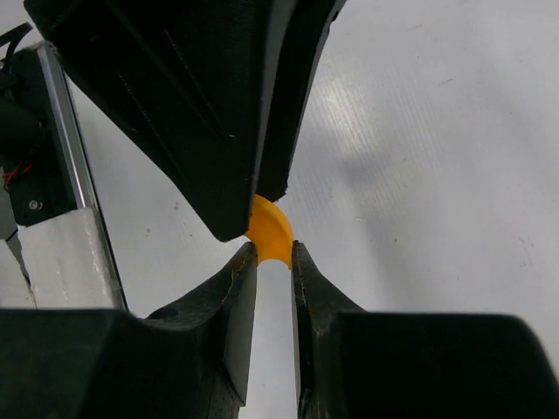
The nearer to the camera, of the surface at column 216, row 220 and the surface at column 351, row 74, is the surface at column 216, row 220.
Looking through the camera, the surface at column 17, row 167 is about 14.9 inches away.
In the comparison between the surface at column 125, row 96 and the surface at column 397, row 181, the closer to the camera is the surface at column 125, row 96.
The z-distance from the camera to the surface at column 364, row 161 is 13.2 inches.
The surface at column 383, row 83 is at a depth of 13.3 inches.
